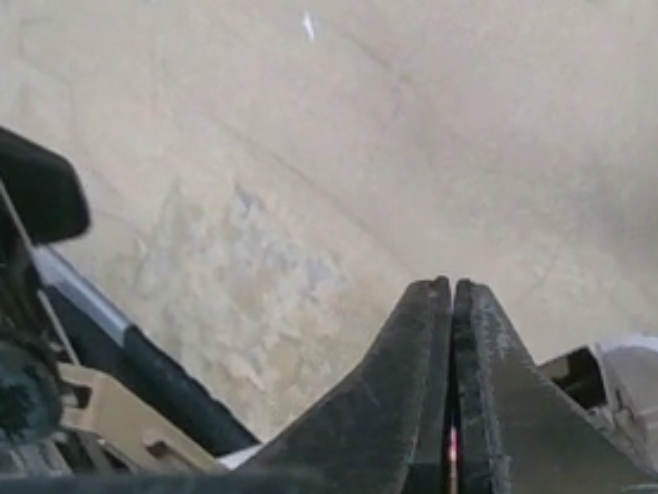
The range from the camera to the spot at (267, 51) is 11.9 in.
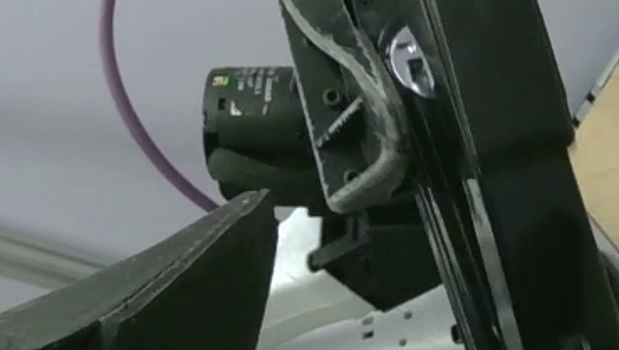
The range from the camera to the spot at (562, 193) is 6.5 in.
